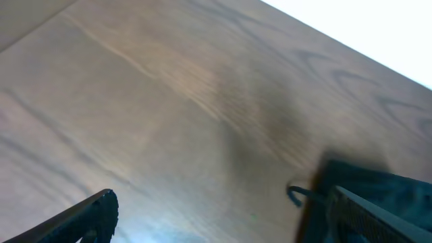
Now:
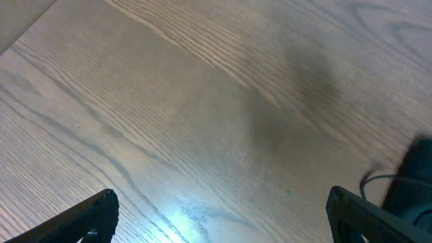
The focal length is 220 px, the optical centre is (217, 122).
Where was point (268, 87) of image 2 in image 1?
[235, 119]
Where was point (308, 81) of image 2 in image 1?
[269, 115]
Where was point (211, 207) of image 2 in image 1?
[181, 232]
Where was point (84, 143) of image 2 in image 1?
[52, 170]
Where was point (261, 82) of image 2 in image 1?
[229, 115]
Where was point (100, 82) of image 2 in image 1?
[74, 108]
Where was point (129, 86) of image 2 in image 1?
[104, 113]
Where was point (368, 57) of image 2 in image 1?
[317, 96]
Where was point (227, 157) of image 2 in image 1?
[197, 183]
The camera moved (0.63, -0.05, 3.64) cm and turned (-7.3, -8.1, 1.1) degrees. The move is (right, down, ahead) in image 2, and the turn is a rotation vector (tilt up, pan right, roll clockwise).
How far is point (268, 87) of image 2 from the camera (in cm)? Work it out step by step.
Match in image 1: (235, 119)
Lens distortion: small
With the camera's turn undone = (235, 119) rotated by (7.3, 8.1, -1.1) degrees = (267, 90)
Parallax in y = 90 - 87 = 3 px, too small to triangulate
Estimated depth ≈ 38.6 cm
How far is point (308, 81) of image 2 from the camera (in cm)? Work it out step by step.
Match in image 1: (269, 115)
Lens distortion: small
With the camera's turn undone = (269, 115) rotated by (7.3, 8.1, -1.1) degrees = (304, 84)
Parallax in x = 304 - 308 = -4 px, too small to triangulate
Estimated depth ≈ 38.4 cm
